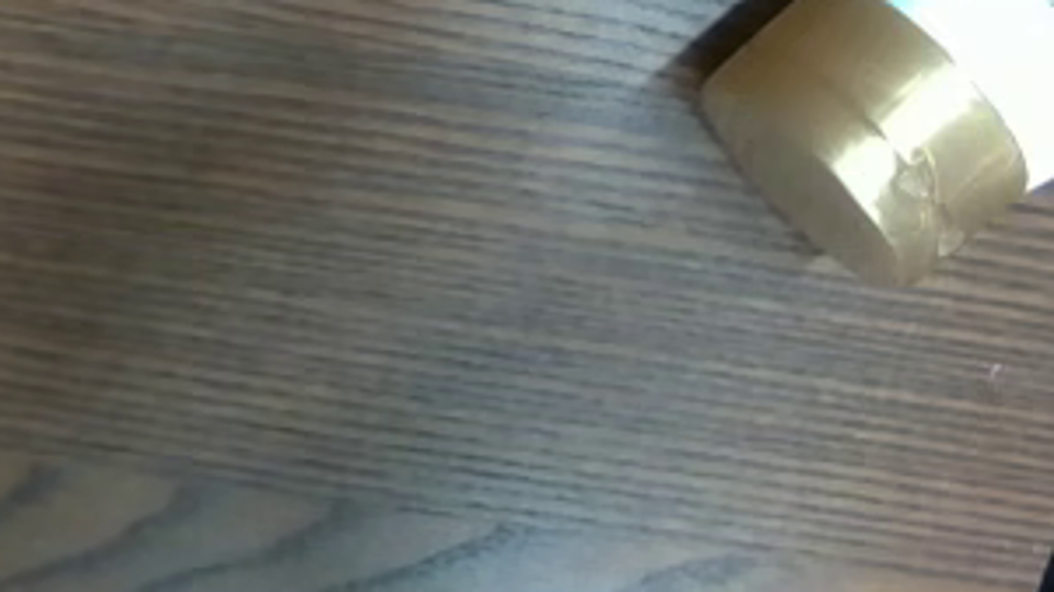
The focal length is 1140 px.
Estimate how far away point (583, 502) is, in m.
0.23
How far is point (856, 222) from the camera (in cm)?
18.0
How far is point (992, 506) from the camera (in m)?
0.23
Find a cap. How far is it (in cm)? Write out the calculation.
Location: (863, 134)
Endpoints: (774, 25), (958, 246)
Size in pixels = √((958 − 774)² + (246 − 25)²) = 288 px
Real size ≈ 4.5 cm
Distance = focal length × real size / size in pixels = 1140 × 4.5 / 288 = 17.8 cm
